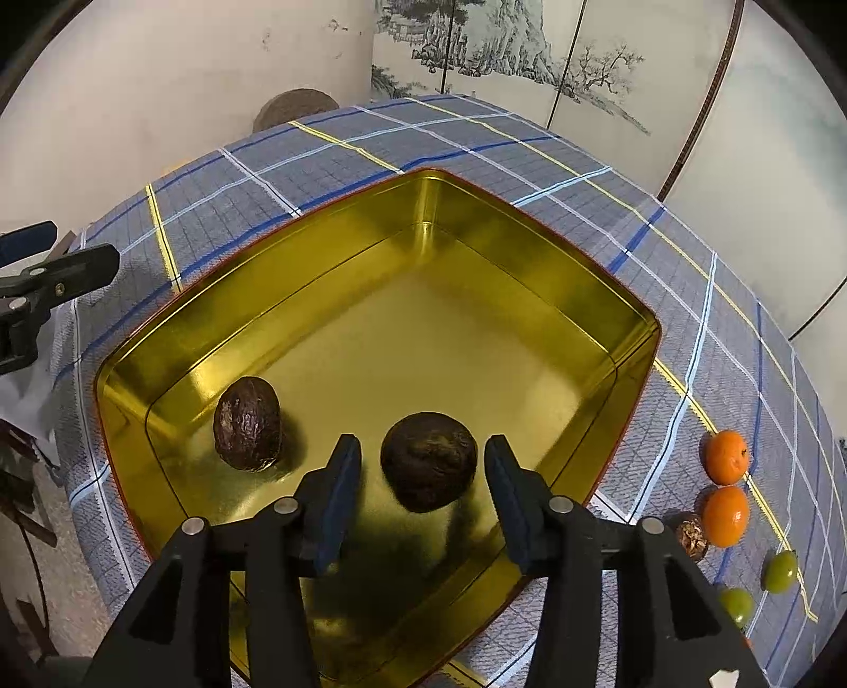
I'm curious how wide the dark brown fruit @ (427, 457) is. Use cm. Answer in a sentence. I'd say 3.8 centimeters.
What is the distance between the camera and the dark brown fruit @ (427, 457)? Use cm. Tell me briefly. 11.6 centimeters or so.
